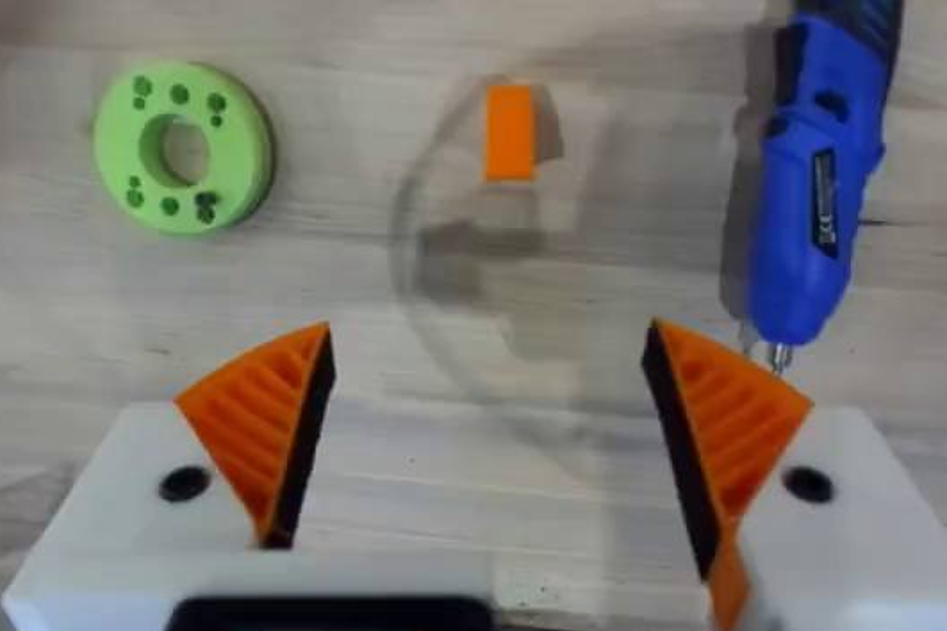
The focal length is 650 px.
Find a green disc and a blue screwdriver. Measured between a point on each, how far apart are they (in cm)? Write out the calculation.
Green disc: at (170, 91), depth ≈ 32.8 cm
Blue screwdriver: at (839, 41), depth ≈ 28.9 cm
Difference in the image plane ≈ 31.5 cm
Depth difference = 32.8 - 28.9 = 3.9 cm
Straight-line distance = √(difference in the image plane² + depth difference²) = √(31.5² + 3.9²) = 31.7 cm
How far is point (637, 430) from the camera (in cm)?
38.2
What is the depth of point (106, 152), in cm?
33.8
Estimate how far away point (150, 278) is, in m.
0.377
